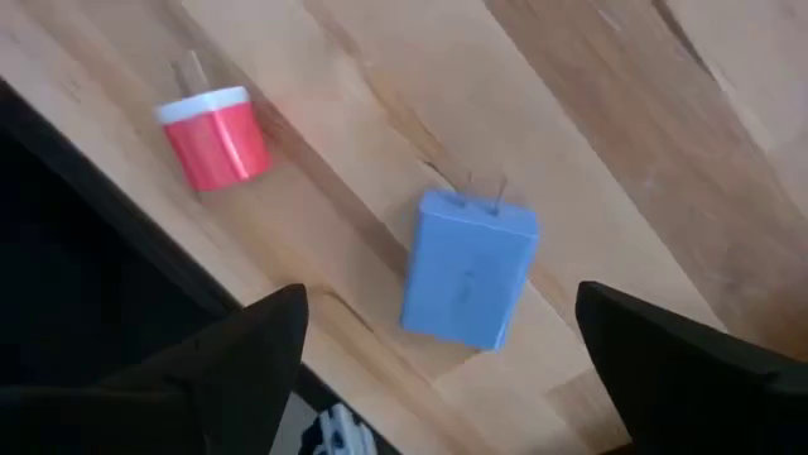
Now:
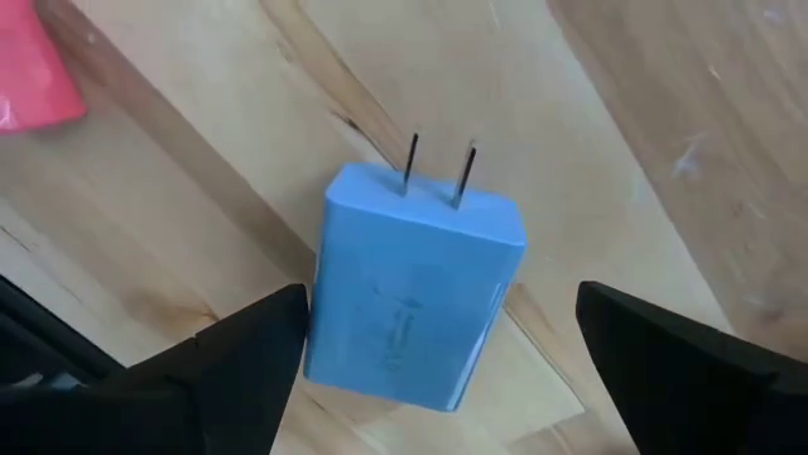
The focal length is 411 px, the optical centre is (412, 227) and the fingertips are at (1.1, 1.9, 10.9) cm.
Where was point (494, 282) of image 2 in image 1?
[521, 262]
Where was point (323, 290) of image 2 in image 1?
[416, 269]
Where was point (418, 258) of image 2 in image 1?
[475, 244]
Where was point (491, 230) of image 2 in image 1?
[518, 226]
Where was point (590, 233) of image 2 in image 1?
[589, 230]
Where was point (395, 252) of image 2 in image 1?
[462, 241]
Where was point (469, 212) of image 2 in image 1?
[504, 217]
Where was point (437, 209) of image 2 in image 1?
[484, 215]
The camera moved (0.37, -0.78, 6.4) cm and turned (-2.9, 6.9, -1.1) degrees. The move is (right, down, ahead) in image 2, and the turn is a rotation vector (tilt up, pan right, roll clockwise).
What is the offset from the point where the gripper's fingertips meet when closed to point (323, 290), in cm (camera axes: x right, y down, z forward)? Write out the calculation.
Match in image 1: (416, 269)
Lens distortion: small
Without the rotation = (416, 269) rotated by (2.9, -6.9, 1.1) degrees = (366, 248)
Parallax in x = 366 − 323 = 43 px
Pixels from centre = 366 − 412 = -46 px
Depth = (focal length × move right − pixels from centre × move ahead) ÷ parallax = (411 × 0.37 − (-46) × 6.4) ÷ 43 = (152.07 − (-294.4)) ÷ 43 = 446.47 ÷ 43 = 10.4 cm
Right of the camera = (x − centre x) × depth ÷ focal length = (323 − 412) × 10.4 ÷ 411 = -2.3 cm
Down from the camera = (y − centre y) × depth ÷ focal length = (290 − 227) × 10.4 ÷ 411 = 1.6 cm
Offset = (right, down, depth) − fingertips = (-2.3, 1.6, 10.4) − (1.1, 1.9, 10.9) = (-3.4, -0.3, -0.5) cm
Between the fingers? maybe
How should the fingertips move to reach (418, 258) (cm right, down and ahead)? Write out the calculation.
Match in image 1: (475, 244)
Lens distortion: small
Without the rotation = (475, 244) rotated by (2.9, -6.9, 1.1) degrees = (425, 224)
Parallax in y = 224 − 258 = -34 px
Pixels from centre = 224 − 227 = -3 px
Depth = (focal length × move down − pixels from centre × move ahead) ÷ parallax = (411 × (-0.78) − (-3) × 6.4) ÷ (-34) = (-320.58 − (-19.2)) ÷ (-34) = -301.38 ÷ (-34) = 8.9 cm
Right of the camera = (x − centre x) × depth ÷ focal length = (418 − 412) × 8.9 ÷ 411 = 0.1 cm
Down from the camera = (y − centre y) × depth ÷ focal length = (258 − 227) × 8.9 ÷ 411 = 0.7 cm
Offset = (right, down, depth) − fingertips = (0.1, 0.7, 8.9) − (1.1, 1.9, 10.9) = (-1.0, -1.2, -2.0) cm
Between the fingers? no
